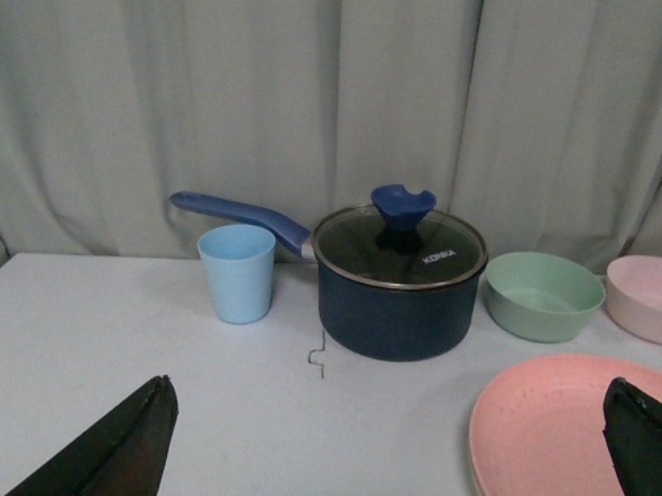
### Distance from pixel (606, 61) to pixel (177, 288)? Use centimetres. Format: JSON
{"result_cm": 50.6}

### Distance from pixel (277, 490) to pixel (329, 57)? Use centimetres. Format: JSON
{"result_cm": 38.6}

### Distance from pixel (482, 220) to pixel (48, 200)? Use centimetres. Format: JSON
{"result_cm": 50.3}

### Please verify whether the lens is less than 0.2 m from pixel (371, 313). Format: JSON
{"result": false}

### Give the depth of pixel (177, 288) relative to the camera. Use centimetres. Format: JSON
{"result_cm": 60.4}

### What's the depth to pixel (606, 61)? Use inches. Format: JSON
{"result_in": 20.1}

